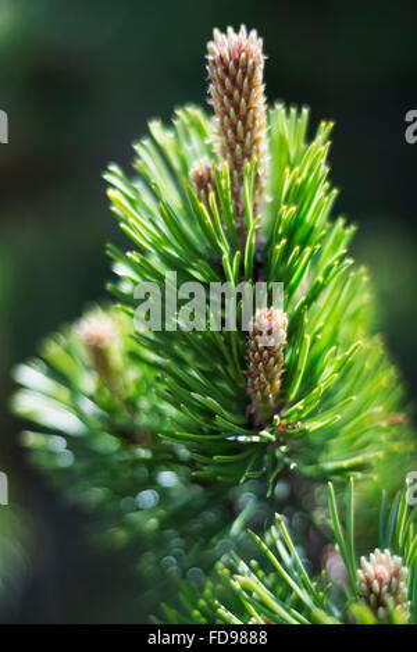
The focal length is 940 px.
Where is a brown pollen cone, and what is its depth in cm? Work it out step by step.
Location: (238, 111)
Endpoints: (230, 28), (243, 242)
Apparent span = sqrt((243 - 230)^2 + (242 - 28)^2) = 214 px
True span ≈ 4.7 cm
Depth = focal length * true span / apparent span = 940 * 4.7 / 214 = 20.6 cm
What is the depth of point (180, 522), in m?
0.243
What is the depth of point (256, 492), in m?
0.239
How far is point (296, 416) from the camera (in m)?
0.206
